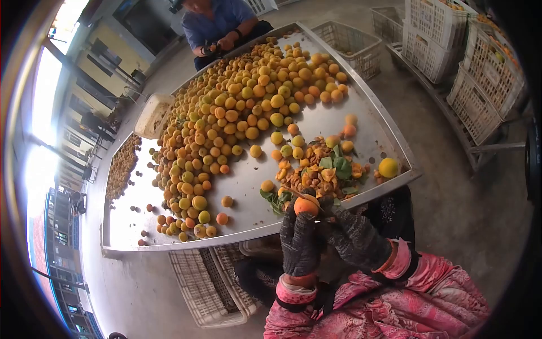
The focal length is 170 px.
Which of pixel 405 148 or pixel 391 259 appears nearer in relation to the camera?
pixel 391 259

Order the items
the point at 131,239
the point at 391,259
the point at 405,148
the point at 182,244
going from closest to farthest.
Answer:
the point at 391,259 < the point at 405,148 < the point at 182,244 < the point at 131,239

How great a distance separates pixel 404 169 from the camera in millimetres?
381

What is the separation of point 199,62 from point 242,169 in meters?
0.836

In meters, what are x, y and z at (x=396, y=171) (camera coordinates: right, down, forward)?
(0.311, 0.026, 0.366)

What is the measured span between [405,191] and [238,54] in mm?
1048

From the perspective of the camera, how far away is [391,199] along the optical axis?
365 mm

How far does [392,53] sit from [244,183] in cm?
120.4

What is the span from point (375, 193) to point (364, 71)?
85.5cm

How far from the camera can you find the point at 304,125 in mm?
592

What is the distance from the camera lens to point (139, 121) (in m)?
0.858

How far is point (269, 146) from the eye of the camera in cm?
60.6

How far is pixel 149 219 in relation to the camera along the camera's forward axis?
0.681m

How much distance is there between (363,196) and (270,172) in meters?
0.285

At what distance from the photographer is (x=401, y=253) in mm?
191

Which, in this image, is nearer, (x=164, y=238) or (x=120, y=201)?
(x=164, y=238)

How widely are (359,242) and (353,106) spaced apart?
1.491 feet

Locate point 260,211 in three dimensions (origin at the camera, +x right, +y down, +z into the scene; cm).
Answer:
(-4.1, 14.9, 49.8)

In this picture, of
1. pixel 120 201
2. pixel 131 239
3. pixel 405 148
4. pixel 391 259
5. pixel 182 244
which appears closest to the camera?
pixel 391 259

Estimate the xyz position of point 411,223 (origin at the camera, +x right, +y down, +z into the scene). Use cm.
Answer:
(36.5, 16.5, 33.3)

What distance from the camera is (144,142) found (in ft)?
3.333

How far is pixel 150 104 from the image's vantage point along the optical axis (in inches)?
35.70

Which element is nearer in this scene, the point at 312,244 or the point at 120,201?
the point at 312,244
